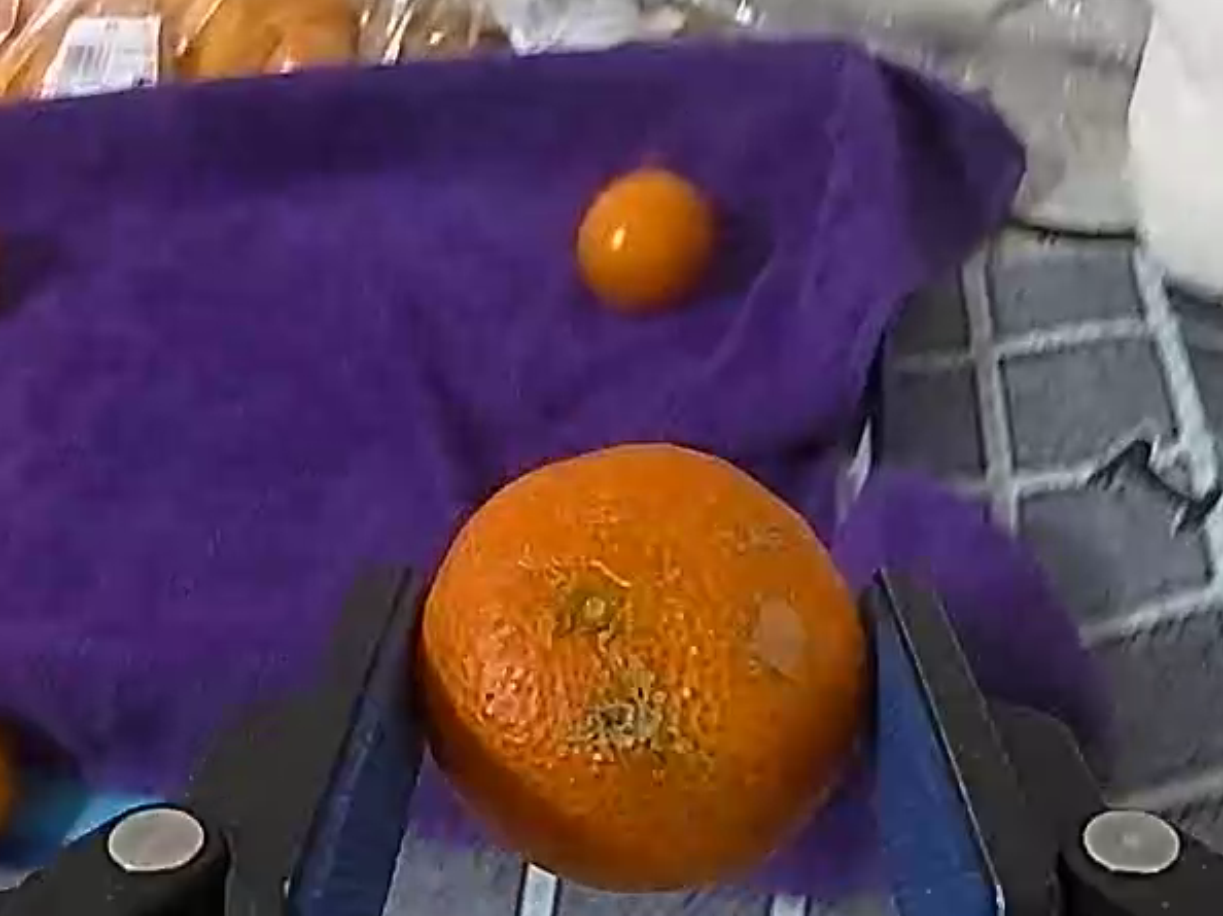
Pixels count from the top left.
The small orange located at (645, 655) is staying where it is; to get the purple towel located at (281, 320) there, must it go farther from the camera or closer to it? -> Closer
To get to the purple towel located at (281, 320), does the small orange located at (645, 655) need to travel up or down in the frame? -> Up
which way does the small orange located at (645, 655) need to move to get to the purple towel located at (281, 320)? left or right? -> Left
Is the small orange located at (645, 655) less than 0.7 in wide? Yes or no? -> No
